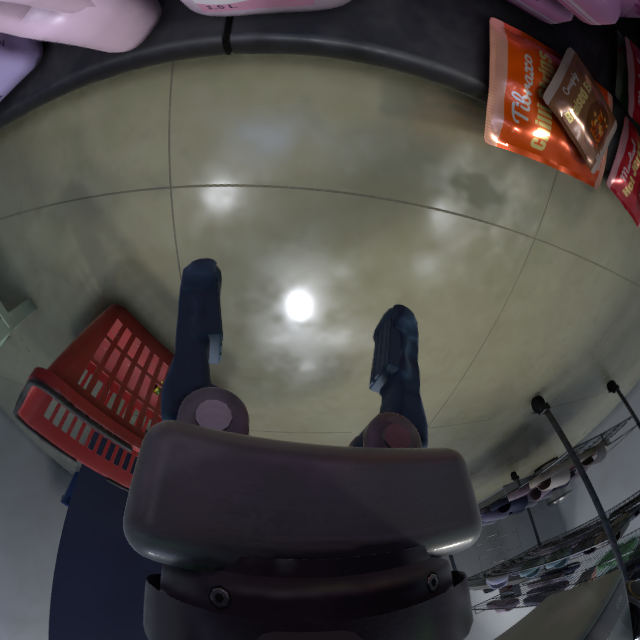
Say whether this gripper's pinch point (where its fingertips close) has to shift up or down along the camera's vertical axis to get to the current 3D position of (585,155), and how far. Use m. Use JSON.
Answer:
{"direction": "up", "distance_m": 0.183}

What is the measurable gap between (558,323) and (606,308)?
0.814ft

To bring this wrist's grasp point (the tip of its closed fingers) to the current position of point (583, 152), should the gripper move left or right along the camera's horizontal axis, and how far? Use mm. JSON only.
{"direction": "right", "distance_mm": 311}

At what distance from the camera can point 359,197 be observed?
34.4 cm

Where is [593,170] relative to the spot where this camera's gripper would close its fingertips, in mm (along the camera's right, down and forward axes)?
(340, -173, 58)

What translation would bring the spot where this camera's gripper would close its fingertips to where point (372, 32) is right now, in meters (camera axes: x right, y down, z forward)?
(0.054, -0.246, 0.024)

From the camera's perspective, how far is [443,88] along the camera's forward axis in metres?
0.245

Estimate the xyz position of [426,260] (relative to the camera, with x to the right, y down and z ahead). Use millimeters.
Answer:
(168, -94, 407)

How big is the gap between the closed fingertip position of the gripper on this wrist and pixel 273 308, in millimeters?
333

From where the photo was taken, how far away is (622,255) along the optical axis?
0.394 metres

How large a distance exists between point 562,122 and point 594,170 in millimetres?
88

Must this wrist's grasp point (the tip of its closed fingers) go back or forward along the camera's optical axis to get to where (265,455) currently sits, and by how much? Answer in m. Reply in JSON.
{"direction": "back", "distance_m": 0.079}

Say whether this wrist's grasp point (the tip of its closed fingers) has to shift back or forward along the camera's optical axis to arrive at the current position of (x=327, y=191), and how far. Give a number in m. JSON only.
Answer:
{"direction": "forward", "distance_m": 0.215}

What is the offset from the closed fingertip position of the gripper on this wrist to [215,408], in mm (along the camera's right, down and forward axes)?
(-18, 30, -61)

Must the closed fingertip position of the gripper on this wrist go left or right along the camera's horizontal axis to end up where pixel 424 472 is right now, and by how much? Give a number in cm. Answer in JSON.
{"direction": "right", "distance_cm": 2.9}

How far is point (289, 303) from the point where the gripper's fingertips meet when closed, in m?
0.325

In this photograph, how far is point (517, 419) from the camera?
819 mm

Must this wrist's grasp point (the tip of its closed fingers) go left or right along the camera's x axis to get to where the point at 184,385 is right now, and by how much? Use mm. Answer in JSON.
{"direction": "left", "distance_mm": 28}

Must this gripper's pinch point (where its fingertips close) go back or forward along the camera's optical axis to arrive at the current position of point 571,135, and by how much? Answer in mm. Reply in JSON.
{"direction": "forward", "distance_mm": 40}
